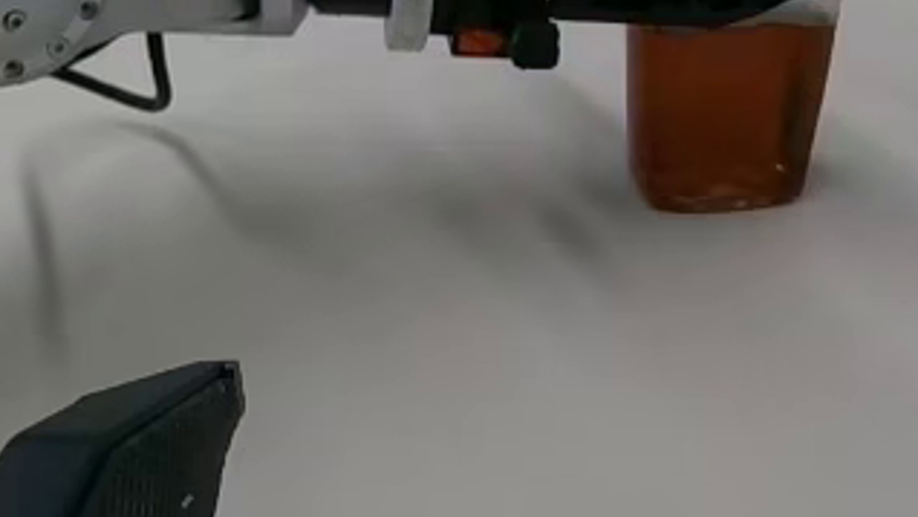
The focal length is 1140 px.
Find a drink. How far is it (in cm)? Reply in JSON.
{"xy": [720, 102], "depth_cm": 34.0}
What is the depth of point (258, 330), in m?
0.308
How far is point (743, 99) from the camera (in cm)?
34.0
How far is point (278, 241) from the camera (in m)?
0.342
